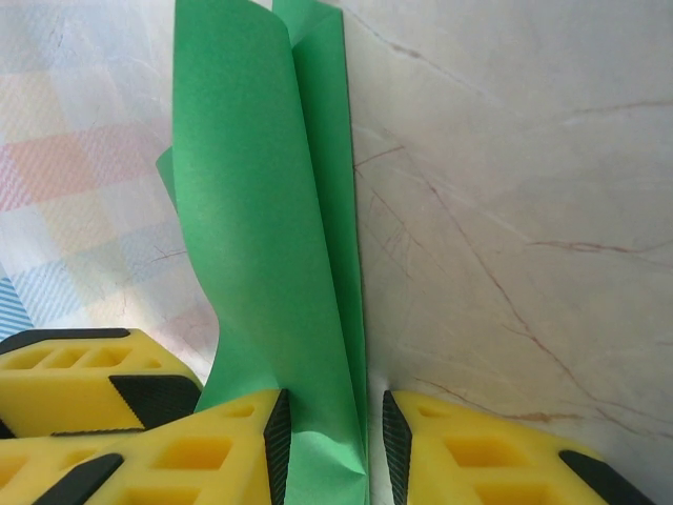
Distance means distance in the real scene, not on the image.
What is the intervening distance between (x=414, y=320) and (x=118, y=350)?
3.50 inches

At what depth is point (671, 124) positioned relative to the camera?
43 mm

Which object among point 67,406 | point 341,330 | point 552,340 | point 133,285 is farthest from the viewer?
point 133,285

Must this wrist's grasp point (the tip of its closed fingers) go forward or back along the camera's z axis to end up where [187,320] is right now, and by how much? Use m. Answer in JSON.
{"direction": "forward", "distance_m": 0.065}

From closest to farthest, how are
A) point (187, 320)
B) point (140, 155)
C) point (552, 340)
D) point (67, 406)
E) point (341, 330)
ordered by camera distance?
point (552, 340), point (341, 330), point (67, 406), point (140, 155), point (187, 320)

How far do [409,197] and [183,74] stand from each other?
40 millimetres

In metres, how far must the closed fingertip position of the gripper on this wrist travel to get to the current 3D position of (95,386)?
0.064

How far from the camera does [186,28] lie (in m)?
0.061

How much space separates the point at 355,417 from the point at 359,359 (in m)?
0.013

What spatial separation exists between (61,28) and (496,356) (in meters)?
0.161

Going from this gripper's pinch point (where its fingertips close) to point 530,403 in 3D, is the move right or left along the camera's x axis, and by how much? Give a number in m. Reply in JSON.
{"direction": "right", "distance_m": 0.031}

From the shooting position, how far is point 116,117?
0.132 metres

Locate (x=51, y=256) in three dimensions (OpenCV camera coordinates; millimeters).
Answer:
(-200, 2, 291)

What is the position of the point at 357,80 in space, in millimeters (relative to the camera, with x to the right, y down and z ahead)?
(4, -28, 66)

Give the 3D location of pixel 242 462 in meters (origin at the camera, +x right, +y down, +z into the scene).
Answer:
(-0.013, 0.031, 0.062)

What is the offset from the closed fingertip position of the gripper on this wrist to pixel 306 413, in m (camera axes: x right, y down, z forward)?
(-0.007, 0.000, -0.002)

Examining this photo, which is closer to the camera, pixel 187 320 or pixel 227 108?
pixel 227 108

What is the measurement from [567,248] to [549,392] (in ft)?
0.082

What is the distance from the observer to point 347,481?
0.101 metres

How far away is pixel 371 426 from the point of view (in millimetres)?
101

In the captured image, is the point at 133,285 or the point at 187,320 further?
the point at 133,285

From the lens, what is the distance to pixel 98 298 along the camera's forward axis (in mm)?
244

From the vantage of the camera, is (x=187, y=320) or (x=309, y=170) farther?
(x=187, y=320)

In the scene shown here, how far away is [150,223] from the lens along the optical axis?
14.6 cm

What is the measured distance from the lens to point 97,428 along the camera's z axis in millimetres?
111

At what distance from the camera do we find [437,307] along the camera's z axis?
73mm
